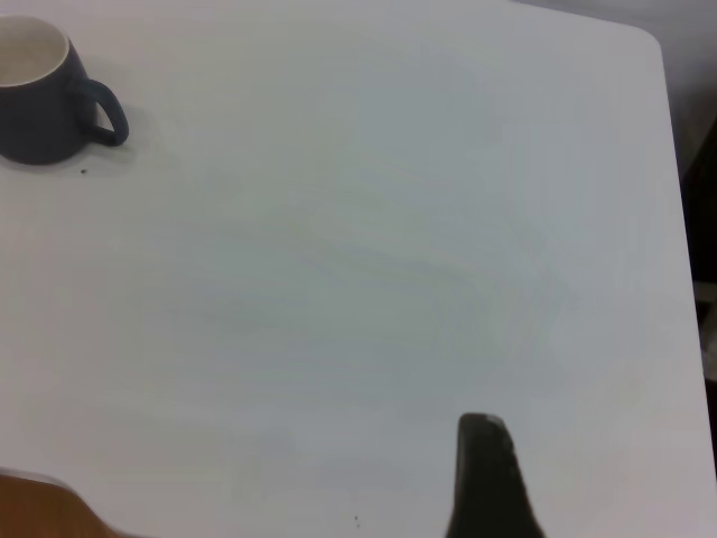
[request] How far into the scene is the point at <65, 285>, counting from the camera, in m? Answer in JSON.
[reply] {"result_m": 0.515}
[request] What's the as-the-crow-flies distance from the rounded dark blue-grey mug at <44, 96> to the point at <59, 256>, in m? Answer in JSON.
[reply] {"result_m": 0.119}
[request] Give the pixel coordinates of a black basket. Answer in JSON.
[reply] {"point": null}
